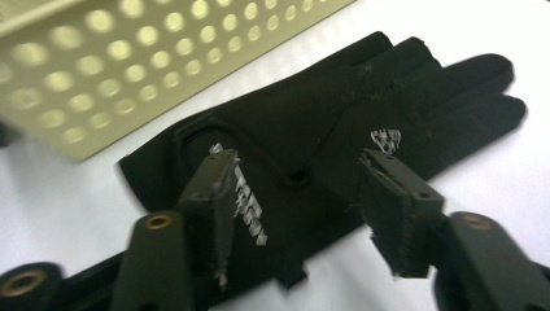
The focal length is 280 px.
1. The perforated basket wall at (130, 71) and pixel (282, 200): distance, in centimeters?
About 9.8 cm, straight-line.
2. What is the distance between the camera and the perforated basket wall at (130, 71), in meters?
Roughly 0.140 m from the viewpoint.
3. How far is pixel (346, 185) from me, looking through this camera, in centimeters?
About 12.8 cm from the camera.
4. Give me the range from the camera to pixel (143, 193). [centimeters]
I'd estimate 13.3 cm.
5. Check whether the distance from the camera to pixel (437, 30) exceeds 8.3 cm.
yes
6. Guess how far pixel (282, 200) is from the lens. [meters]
Somewhere near 0.123 m.
